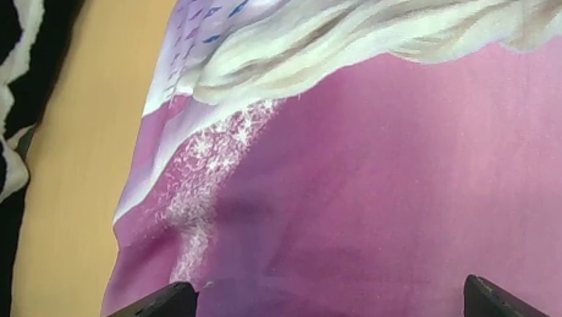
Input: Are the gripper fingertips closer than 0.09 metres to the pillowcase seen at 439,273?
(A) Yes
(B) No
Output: (A)
